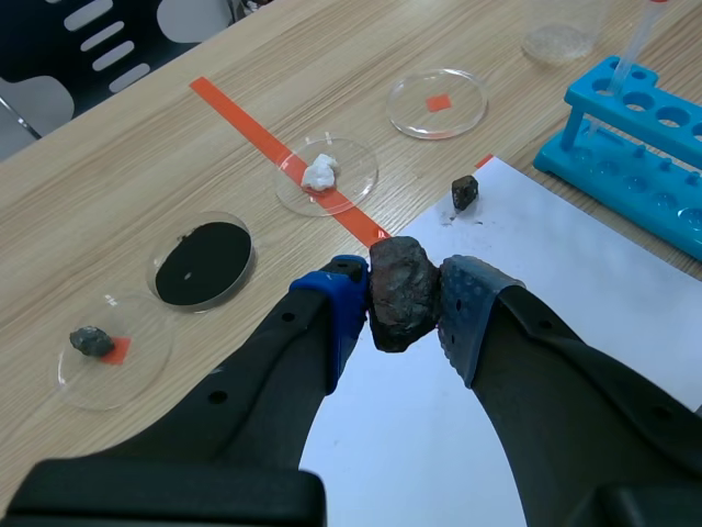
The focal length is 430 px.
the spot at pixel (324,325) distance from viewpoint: 4.4 inches
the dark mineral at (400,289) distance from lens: 5.3 inches
